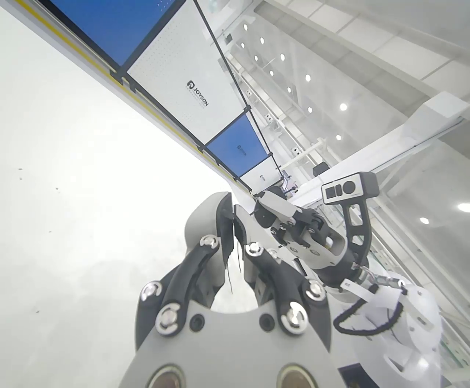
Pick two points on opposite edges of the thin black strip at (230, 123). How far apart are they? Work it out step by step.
Physical size ≈ 70.3 cm
Opposite edges: (207, 145), (250, 106)
Size in pixels = √((250 − 207)² + (145 − 106)²) = 58 px
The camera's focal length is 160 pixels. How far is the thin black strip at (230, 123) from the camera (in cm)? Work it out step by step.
Depth = focal length × physical size / size in pixels = 160 × 70.3 / 58 = 193.9 cm
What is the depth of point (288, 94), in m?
4.785
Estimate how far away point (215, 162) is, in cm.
251.8
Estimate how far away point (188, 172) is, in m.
0.460
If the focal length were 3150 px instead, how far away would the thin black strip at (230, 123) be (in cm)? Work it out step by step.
Depth = focal length × physical size / size in pixels = 3150 × 70.3 / 58 = 3818.0 cm
